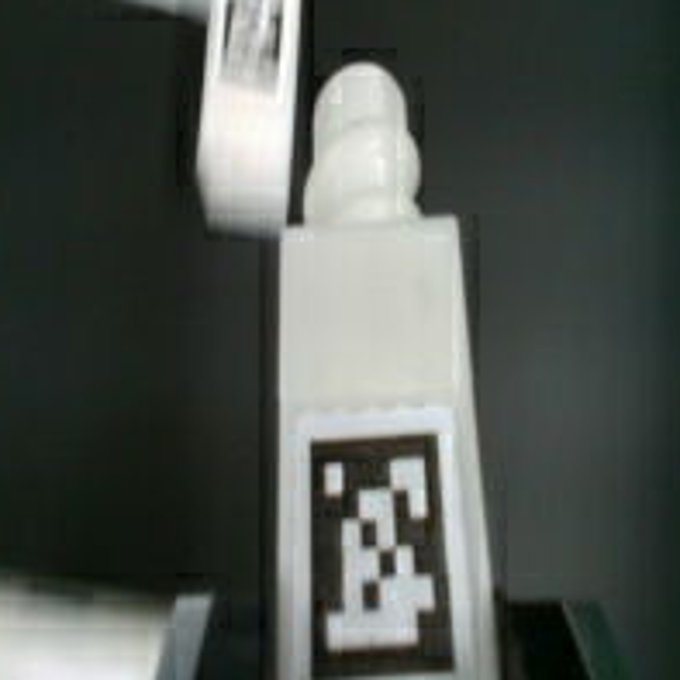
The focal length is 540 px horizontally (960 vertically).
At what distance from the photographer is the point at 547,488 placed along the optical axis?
218 mm

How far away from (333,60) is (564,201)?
0.340ft

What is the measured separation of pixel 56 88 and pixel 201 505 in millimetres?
106

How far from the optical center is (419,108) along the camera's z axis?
229 millimetres

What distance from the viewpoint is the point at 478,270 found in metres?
0.224

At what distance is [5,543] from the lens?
0.630ft

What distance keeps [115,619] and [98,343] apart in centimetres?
5.6

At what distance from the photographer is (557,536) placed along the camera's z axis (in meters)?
0.216

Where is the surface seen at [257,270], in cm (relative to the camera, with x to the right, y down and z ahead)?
(-3.2, -1.5, 21.3)

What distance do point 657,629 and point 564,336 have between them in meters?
0.074

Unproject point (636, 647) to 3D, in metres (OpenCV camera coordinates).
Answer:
(0.117, 0.068, 0.214)

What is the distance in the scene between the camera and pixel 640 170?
0.238m

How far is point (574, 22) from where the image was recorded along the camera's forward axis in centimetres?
24.3

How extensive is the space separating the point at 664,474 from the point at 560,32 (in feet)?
0.377

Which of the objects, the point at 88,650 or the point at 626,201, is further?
the point at 626,201

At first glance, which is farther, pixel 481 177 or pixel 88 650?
pixel 481 177

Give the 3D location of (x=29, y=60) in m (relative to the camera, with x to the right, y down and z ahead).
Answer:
(-0.119, -0.060, 0.212)

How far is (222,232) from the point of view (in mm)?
213

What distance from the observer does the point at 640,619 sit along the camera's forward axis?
216 millimetres

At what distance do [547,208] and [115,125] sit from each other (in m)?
0.176

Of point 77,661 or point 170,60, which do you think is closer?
point 77,661
